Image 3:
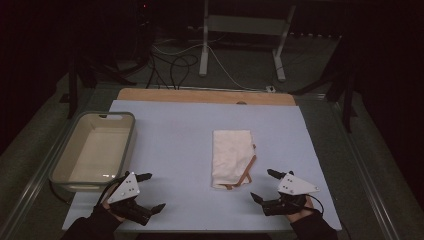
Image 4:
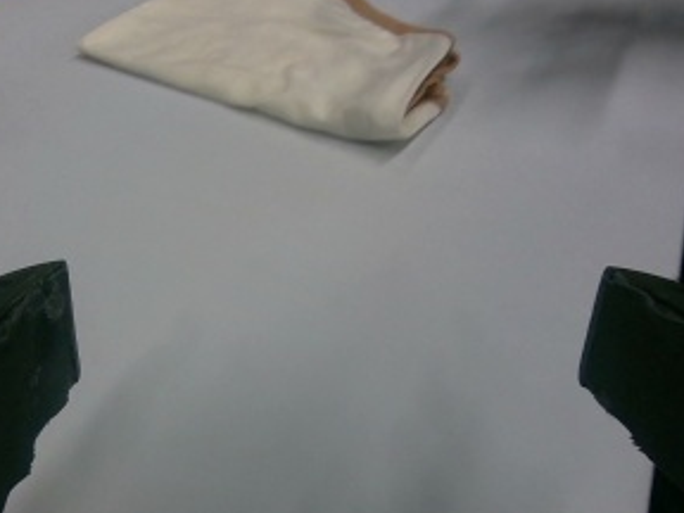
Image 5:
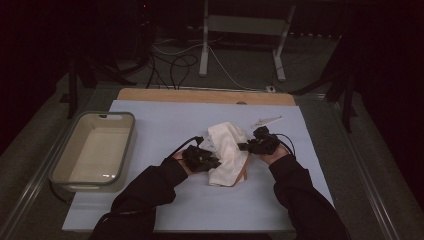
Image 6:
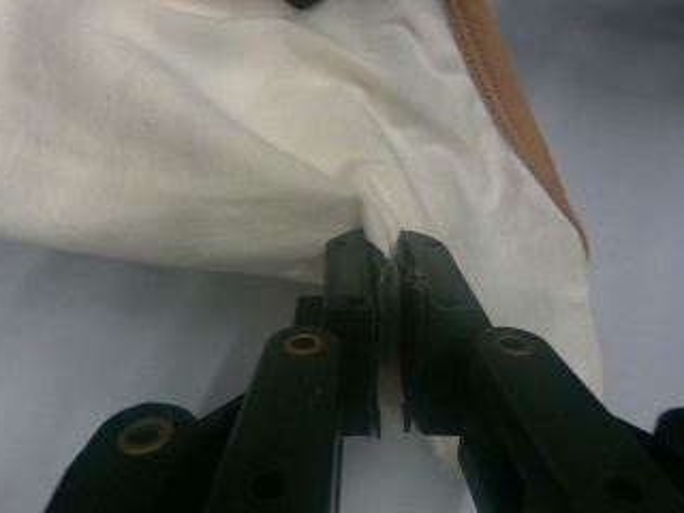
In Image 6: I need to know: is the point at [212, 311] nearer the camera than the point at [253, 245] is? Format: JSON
{"value": false}
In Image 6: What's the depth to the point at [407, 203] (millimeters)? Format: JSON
{"value_mm": 102}
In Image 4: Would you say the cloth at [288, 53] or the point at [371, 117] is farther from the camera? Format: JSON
{"value": "cloth at [288, 53]"}
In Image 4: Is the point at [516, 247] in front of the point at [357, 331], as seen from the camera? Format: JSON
{"value": false}
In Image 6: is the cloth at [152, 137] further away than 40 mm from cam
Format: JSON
{"value": true}
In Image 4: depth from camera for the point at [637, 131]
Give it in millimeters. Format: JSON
{"value_mm": 283}
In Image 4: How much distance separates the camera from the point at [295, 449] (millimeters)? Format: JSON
{"value_mm": 157}
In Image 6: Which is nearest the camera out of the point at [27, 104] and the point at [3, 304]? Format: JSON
{"value": "point at [27, 104]"}
